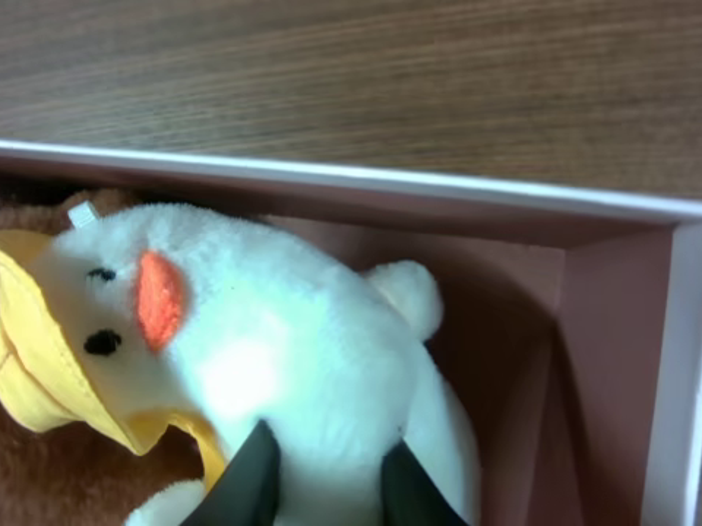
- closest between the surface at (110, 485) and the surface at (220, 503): surface at (220, 503)
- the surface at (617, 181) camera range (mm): 155
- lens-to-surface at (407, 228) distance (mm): 156
